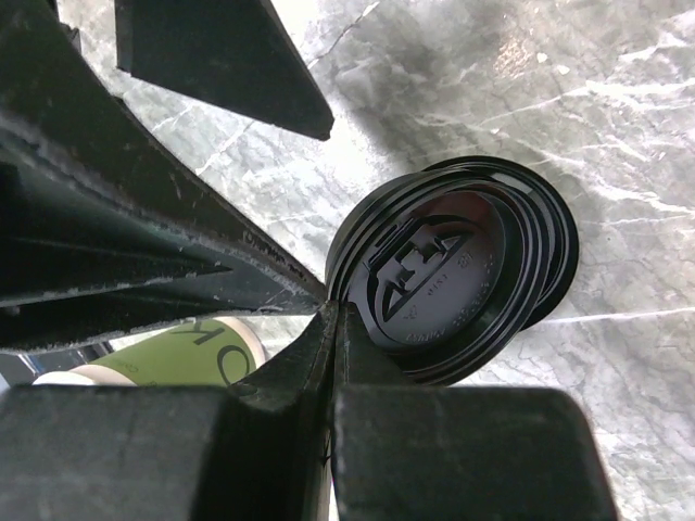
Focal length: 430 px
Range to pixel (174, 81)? The range from the camera to pixel (174, 81) is 0.151 m.
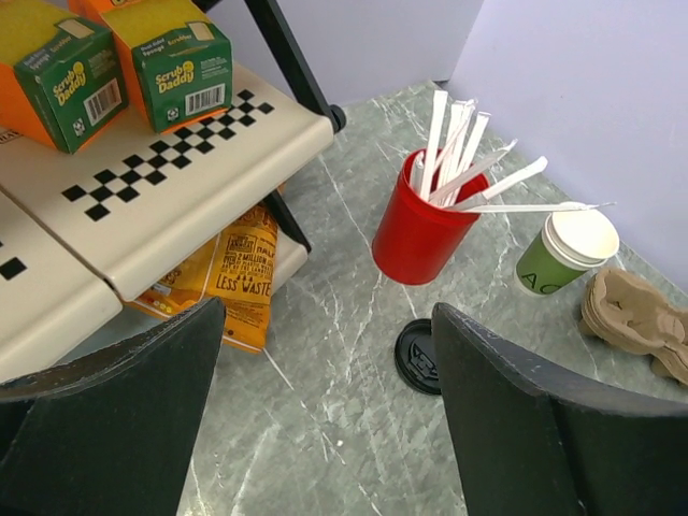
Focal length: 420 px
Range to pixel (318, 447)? The range from the camera to pixel (318, 447) is 0.445 m.
